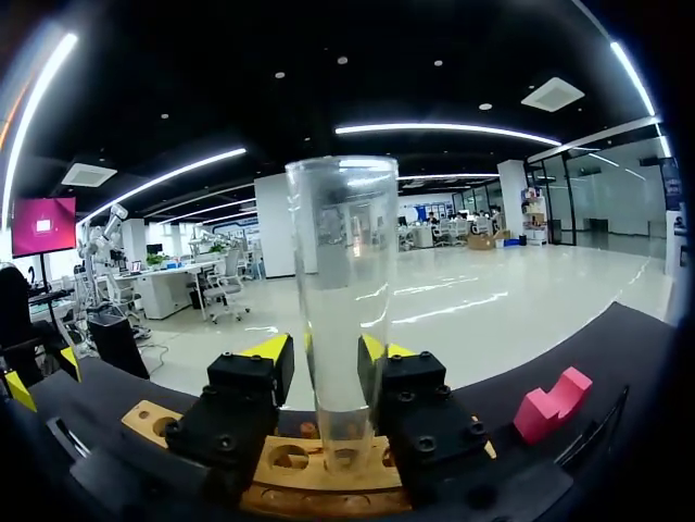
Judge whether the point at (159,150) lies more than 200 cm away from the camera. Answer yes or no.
yes

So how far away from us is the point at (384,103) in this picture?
277.3 cm

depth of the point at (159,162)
291.1 cm

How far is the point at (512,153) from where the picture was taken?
423.3 cm

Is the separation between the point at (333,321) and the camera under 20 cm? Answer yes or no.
yes

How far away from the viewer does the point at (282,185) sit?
482.3 cm

